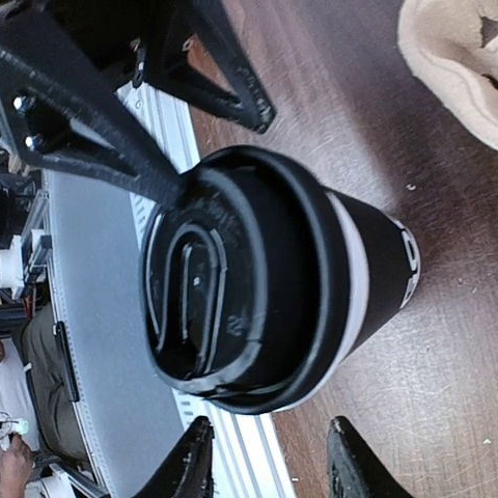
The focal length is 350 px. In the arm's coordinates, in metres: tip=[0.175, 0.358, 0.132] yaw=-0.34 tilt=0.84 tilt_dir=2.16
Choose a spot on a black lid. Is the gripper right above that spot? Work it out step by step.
Black lid: pixel (240, 321)
Where the gripper would land: (411, 348)
Error right in the image ≈ -0.003 m
Error up in the image ≈ 0.035 m
Image right, in the arm's axes = (cos(yaw), sin(yaw)) = (cos(-0.34), sin(-0.34)) = (0.943, -0.333)
Image up, in the arm's axes = (-sin(yaw), cos(yaw)) = (0.333, 0.943)
Move = error right * image right + error up * image up = -0.003 * (0.943, -0.333) + 0.035 * (0.333, 0.943) = (0.009, 0.034) m
Target = tip + move = (0.175, 0.358) + (0.009, 0.034) = (0.184, 0.392) m
Distance to move = sqrt(0.009^2 + 0.034^2) = 0.035 m
Lined up (within 0.02 m)? 0.035 >= 0.02, so no
